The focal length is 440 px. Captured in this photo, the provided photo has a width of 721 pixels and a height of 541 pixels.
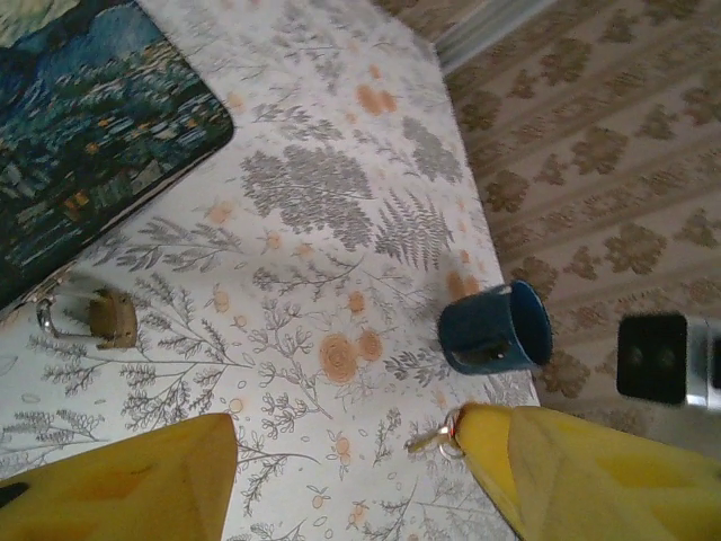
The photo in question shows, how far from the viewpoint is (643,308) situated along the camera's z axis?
0.553 meters

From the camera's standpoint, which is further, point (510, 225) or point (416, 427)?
point (510, 225)

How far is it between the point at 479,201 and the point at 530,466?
23.26 inches

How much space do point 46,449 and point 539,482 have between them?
0.728 ft

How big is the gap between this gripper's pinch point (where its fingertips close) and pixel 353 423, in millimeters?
261

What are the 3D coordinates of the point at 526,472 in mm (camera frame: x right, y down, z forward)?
(31, 39, 84)

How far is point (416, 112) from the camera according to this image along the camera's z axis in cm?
58.0

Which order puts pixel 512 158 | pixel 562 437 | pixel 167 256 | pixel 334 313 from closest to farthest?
1. pixel 562 437
2. pixel 167 256
3. pixel 334 313
4. pixel 512 158

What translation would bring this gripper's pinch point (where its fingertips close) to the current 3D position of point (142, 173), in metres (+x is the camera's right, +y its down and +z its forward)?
(-0.096, -0.076, 0.090)

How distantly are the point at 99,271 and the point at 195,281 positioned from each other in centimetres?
5.6

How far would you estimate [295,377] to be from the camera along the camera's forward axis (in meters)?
0.315

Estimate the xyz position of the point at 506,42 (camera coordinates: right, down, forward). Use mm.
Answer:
(221, -355, 676)

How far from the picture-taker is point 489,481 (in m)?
0.157

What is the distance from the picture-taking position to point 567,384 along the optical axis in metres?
0.614

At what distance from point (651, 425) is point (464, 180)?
0.397 metres

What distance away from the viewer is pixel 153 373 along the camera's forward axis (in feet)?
0.806

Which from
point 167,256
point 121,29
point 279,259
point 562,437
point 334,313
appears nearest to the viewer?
point 562,437

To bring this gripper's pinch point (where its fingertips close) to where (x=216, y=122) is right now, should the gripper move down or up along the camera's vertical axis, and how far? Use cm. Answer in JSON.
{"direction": "up", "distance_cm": 11.0}

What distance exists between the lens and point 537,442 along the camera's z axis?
79 millimetres

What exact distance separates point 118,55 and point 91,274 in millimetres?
114

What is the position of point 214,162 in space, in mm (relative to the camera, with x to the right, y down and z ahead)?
(-109, -79, 319)

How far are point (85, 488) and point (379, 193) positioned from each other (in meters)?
0.414

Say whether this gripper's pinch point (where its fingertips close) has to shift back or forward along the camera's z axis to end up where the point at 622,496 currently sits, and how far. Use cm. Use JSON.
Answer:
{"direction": "back", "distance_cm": 3.5}

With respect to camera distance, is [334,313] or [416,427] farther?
[416,427]

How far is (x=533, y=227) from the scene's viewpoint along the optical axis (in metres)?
0.648

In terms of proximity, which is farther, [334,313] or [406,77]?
[406,77]

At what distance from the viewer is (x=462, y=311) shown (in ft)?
1.474
